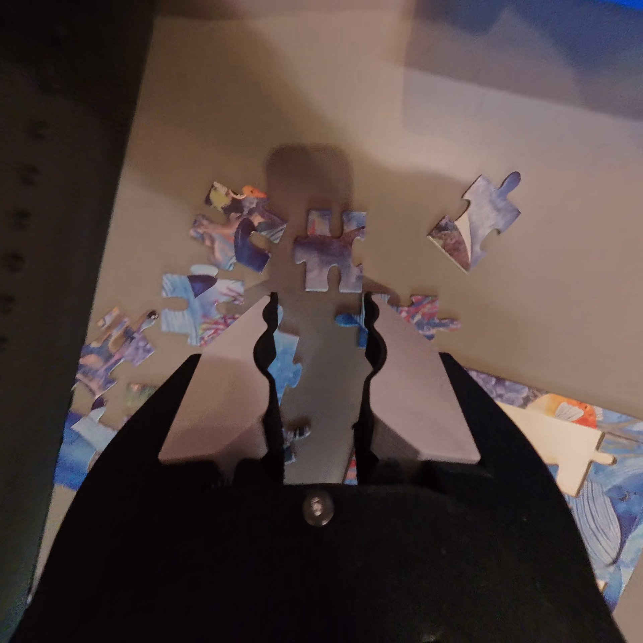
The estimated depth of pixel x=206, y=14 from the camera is 14.4 cm.
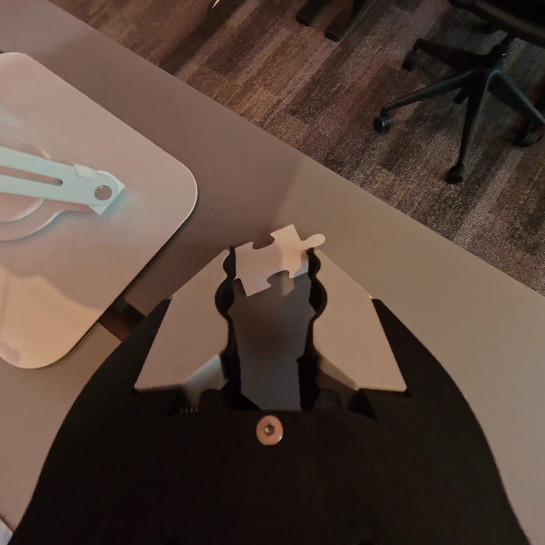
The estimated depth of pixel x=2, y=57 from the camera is 18.9 cm.
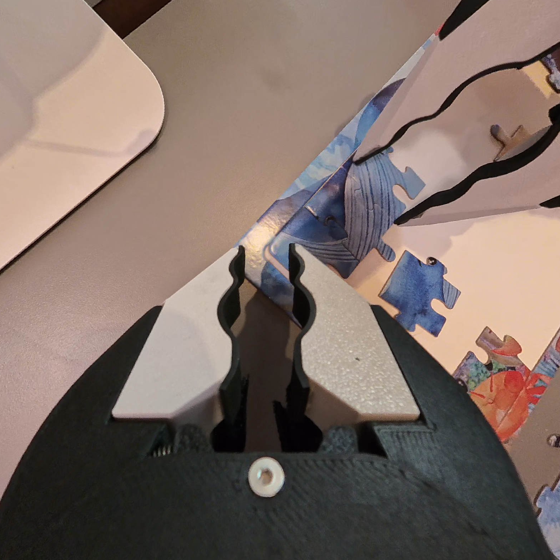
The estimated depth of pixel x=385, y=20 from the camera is 18.3 cm.
